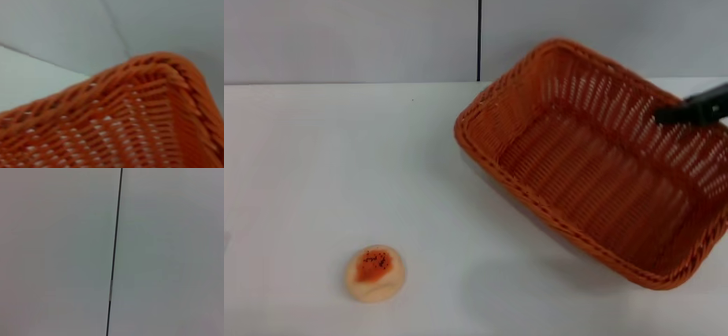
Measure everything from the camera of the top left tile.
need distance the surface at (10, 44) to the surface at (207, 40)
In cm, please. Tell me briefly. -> Roughly 28.4 centimetres in a straight line.
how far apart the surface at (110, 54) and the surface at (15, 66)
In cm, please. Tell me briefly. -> Roughly 16.2 centimetres.
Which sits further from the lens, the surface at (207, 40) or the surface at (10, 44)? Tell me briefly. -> The surface at (10, 44) is farther.
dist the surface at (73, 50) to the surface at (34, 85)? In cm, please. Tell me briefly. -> About 7.9 centimetres apart.
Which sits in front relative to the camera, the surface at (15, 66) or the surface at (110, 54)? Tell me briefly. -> That would be the surface at (110, 54).
